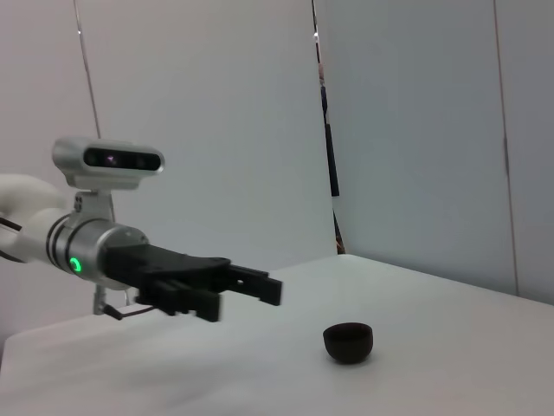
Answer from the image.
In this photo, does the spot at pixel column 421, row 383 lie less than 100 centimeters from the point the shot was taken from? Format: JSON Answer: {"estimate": true}
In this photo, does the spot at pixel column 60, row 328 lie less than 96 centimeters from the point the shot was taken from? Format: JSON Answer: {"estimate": true}
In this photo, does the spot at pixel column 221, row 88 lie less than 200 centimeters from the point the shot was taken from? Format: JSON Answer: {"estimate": true}
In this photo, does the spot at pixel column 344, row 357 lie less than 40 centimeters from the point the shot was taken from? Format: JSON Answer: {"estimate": false}
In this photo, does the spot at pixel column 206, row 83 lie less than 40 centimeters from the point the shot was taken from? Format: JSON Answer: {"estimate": false}
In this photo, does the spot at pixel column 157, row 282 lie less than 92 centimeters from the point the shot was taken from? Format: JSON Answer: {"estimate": true}
